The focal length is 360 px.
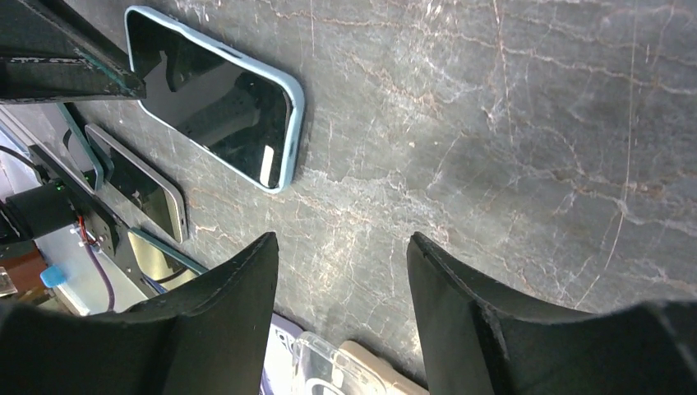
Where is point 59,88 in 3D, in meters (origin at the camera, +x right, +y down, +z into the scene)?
(-0.175, -0.067, 0.214)

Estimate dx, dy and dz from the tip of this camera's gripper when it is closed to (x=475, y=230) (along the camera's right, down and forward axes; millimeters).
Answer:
(63, -1, 21)

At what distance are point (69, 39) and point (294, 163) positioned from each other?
0.497 feet

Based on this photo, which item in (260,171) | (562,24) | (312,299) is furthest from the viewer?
(312,299)

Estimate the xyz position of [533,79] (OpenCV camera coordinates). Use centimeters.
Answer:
(6.9, -4.4, 13.0)

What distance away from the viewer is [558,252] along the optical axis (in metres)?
0.152

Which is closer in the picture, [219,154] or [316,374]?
[219,154]

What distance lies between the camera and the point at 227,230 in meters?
0.304

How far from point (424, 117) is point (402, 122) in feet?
0.038

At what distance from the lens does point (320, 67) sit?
0.181 meters

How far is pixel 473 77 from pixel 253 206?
0.180 meters

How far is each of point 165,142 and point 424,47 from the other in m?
0.242

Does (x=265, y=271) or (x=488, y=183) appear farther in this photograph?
(x=488, y=183)

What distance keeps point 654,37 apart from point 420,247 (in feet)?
0.317

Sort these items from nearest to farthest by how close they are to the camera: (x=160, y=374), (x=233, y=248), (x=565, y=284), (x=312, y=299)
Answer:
(x=160, y=374), (x=565, y=284), (x=312, y=299), (x=233, y=248)

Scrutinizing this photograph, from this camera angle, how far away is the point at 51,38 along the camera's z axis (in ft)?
0.672

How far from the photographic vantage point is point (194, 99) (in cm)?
23.5

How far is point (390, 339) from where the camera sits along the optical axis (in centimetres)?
24.0

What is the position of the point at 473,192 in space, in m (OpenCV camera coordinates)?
(0.058, -0.003, 0.163)

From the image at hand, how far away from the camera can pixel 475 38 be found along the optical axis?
5.34 inches

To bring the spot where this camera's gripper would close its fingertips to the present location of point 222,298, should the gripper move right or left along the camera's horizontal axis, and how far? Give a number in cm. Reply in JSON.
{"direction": "left", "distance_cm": 2.7}

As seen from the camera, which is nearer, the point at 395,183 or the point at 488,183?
the point at 488,183

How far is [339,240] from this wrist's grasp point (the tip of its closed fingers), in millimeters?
79

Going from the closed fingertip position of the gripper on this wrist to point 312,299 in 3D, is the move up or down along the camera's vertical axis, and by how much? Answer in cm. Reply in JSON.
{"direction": "down", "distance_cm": 6.0}

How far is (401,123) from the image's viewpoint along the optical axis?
0.553ft

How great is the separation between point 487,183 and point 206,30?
0.611 feet

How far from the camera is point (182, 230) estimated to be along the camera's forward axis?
0.338 metres
